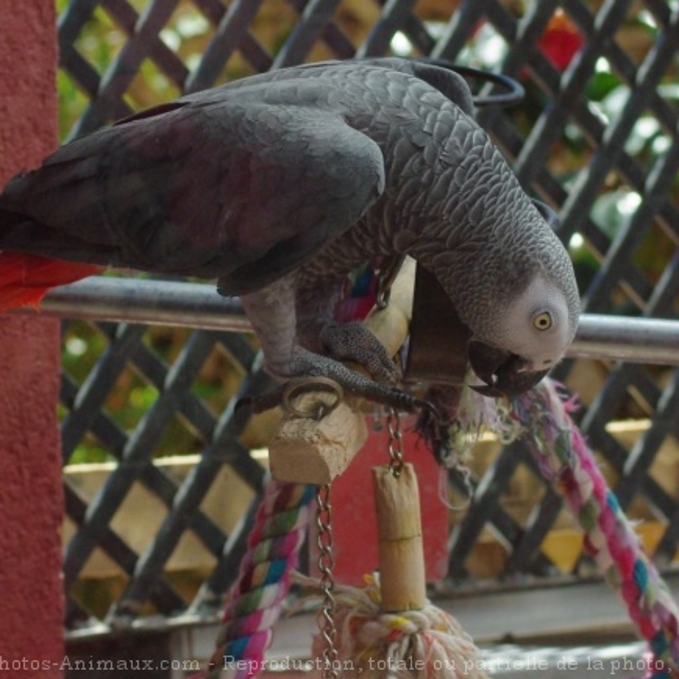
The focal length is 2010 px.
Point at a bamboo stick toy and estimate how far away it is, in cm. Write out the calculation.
Location: (400, 539)
Edges: (391, 469), (405, 611)
Span in pixels = sqrt((405 - 391)^2 + (611 - 469)^2) = 143 px
Actual span ≈ 6.5 cm
Distance = focal length * actual span / span in pixels = 2010 * 6.5 / 143 = 91.4 cm
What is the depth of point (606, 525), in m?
0.993
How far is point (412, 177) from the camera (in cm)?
92.1
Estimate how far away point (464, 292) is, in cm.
92.9
